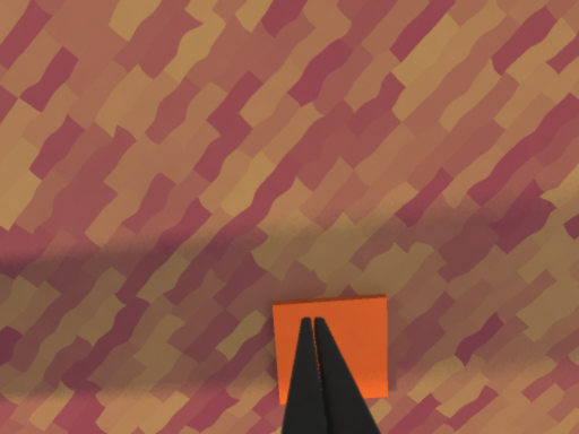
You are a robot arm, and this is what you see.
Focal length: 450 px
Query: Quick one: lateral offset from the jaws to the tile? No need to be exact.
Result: 24 mm right
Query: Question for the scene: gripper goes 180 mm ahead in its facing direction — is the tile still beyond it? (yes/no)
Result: no
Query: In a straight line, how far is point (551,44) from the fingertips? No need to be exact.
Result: about 164 mm
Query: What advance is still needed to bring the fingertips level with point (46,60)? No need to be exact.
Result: about 78 mm
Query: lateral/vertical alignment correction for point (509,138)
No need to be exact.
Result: 96 mm right and 51 mm up
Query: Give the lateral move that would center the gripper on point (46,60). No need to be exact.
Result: 110 mm left
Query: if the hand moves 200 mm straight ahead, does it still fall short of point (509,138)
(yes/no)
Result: no
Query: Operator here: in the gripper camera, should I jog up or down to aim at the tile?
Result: down
